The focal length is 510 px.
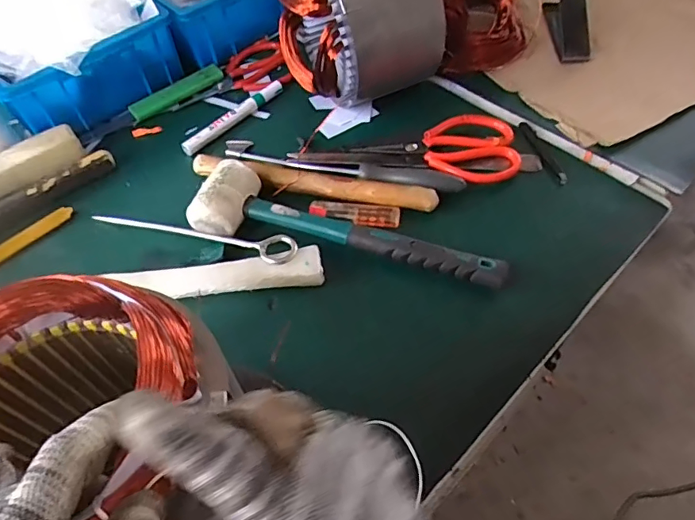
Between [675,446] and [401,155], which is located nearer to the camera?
[401,155]

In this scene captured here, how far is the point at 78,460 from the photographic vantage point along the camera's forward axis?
18.5 centimetres

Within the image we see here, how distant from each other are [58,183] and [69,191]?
13mm

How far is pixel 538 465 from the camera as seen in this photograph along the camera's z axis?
1.042 metres

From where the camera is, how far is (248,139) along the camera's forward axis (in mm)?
570

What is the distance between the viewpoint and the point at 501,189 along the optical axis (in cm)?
51.3

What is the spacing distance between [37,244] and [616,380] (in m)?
1.108

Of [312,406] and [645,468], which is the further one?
[645,468]

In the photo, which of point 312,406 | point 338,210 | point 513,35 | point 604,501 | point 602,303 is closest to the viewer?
point 312,406

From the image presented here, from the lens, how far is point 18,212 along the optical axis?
0.500 metres

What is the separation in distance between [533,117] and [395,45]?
6.76 inches

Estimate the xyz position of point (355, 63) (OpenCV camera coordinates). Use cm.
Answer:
(0.7, -19.2, 49.9)

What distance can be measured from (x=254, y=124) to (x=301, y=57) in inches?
3.66

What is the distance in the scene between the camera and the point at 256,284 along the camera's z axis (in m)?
0.437

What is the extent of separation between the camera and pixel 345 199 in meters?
0.495

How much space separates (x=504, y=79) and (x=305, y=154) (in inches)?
11.05

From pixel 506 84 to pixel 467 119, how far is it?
13.2 cm

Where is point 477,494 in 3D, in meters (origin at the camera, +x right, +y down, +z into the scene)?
(0.258, 0.466, 1.017)

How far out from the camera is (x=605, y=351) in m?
1.125

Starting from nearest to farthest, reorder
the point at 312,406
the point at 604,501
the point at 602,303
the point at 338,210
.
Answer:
the point at 312,406, the point at 338,210, the point at 604,501, the point at 602,303

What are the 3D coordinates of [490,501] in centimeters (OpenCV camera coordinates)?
(28.5, 48.1, 101.7)

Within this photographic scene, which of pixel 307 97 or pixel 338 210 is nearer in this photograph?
pixel 338 210

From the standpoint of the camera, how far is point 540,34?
0.626 m
